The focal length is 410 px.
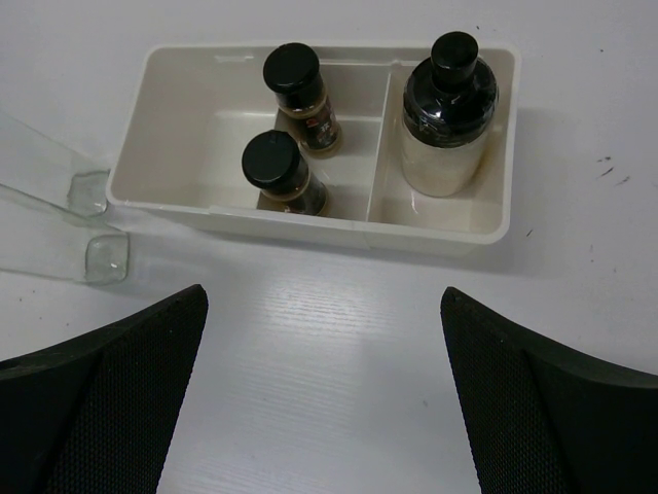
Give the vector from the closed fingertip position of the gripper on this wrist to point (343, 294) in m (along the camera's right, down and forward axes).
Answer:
(0.011, 0.025, 0.199)

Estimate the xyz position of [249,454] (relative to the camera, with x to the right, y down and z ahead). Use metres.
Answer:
(-0.074, 0.175, 0.333)

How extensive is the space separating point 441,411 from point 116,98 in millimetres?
464

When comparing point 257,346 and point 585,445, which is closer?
point 585,445

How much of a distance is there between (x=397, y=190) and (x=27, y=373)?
0.313 meters

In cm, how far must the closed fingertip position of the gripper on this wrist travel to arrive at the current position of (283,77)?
18.9

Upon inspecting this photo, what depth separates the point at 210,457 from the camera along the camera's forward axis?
0.338 m

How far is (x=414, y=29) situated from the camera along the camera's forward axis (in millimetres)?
395

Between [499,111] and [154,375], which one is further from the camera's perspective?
[499,111]

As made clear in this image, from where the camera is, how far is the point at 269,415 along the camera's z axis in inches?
13.26

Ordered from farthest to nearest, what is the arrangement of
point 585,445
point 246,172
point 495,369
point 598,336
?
point 598,336, point 246,172, point 495,369, point 585,445

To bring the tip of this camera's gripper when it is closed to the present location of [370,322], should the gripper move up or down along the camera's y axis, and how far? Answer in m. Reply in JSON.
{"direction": "down", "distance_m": 0.047}

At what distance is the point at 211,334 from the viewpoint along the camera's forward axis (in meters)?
0.364

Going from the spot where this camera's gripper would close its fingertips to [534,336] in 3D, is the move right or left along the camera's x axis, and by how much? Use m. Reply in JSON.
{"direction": "right", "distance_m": 0.054}

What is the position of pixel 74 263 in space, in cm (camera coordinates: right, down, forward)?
(-26.1, 2.0, 39.6)

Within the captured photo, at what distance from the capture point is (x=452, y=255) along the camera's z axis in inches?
12.91

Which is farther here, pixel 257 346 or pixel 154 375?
pixel 257 346

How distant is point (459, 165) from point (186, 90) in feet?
0.836

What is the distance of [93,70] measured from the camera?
469 mm

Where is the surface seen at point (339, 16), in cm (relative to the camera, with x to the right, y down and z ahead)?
(0.2, -23.6, 41.7)

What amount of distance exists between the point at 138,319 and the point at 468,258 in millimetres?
278

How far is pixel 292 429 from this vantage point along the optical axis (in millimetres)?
330

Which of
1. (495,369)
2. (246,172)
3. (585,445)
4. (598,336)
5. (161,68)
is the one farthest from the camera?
(161,68)

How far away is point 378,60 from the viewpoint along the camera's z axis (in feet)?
0.993

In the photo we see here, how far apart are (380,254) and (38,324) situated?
352 mm

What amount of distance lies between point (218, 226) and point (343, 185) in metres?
0.117

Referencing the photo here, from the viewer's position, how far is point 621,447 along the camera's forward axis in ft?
0.189
